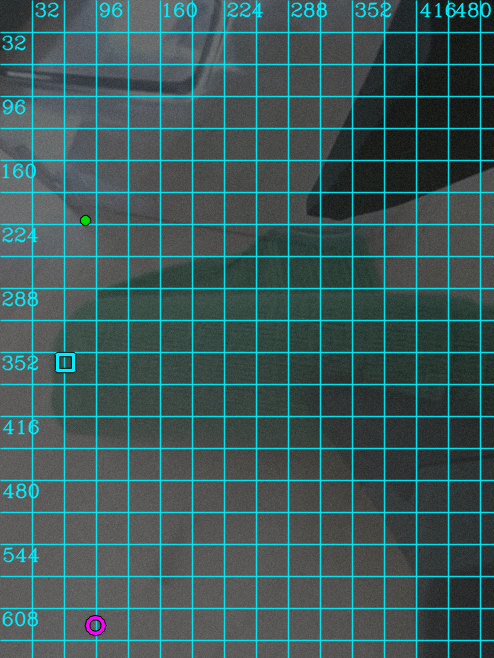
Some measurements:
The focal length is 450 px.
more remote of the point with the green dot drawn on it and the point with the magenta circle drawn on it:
the point with the green dot drawn on it
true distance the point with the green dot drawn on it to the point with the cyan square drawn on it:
3.2 inches
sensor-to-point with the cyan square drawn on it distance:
4.5 inches
